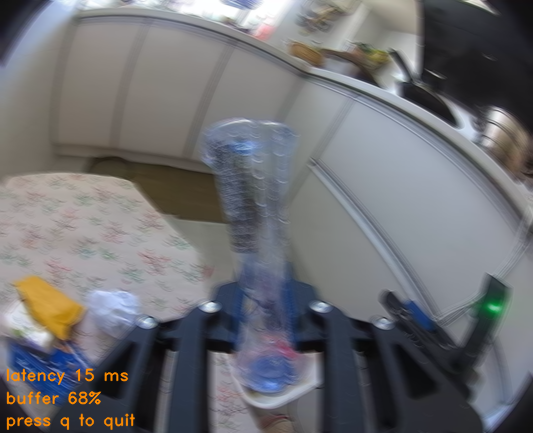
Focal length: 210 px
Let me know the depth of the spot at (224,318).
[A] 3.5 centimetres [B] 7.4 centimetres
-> [B]
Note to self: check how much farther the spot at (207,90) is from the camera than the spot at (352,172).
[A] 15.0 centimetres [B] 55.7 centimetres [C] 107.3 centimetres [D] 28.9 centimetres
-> [A]
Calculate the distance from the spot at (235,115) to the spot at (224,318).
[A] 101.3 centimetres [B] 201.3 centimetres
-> [A]
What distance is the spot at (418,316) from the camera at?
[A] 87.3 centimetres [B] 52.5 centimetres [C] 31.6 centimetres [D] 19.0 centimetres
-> [D]
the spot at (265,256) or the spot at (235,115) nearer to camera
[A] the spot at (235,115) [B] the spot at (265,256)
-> [B]
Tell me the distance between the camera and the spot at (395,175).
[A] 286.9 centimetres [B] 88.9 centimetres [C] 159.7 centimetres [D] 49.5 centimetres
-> [D]
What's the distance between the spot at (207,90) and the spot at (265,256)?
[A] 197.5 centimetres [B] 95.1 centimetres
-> [B]
